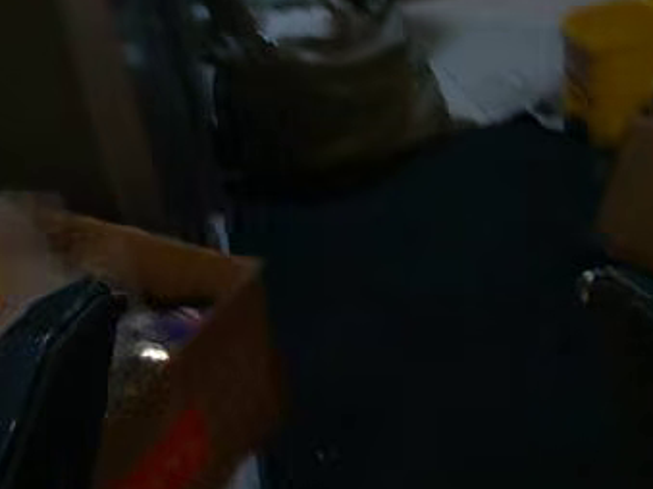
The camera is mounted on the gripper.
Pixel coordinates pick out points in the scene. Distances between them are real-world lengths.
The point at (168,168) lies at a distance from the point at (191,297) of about 361mm.
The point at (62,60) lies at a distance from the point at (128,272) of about 273mm.
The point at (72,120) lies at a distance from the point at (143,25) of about 213mm.
